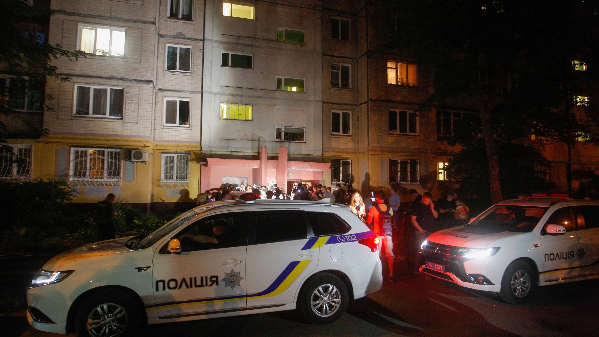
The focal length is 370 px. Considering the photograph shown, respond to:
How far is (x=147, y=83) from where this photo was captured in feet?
53.1

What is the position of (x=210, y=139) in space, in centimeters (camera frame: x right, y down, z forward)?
(-427, -141, 1768)

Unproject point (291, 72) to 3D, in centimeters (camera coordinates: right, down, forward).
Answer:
(-41, -497, 1903)

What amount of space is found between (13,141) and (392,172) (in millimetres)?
17364

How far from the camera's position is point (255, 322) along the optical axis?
17.5 feet

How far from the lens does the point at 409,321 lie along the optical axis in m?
5.56

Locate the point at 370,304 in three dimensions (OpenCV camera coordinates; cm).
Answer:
(123, 235, 635)

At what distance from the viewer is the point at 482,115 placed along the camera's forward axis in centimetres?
1468

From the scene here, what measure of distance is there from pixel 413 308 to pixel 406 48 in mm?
12106

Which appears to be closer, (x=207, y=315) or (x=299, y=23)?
(x=207, y=315)

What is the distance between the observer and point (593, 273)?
7150mm

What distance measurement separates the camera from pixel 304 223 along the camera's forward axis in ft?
17.4

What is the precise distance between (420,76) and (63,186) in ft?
57.6

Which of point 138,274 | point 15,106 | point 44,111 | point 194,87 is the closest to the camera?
point 138,274

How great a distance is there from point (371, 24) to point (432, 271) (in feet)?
51.2

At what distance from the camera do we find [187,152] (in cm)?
1754

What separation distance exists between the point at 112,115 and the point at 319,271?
14147mm

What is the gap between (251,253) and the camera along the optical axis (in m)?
4.93

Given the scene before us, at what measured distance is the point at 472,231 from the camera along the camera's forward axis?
714 cm

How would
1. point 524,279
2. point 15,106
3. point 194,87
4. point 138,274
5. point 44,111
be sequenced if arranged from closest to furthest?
point 138,274 < point 524,279 < point 15,106 < point 44,111 < point 194,87

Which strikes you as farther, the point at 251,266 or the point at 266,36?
the point at 266,36

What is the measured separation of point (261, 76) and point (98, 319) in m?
15.6

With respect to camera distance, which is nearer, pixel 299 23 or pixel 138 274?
pixel 138 274
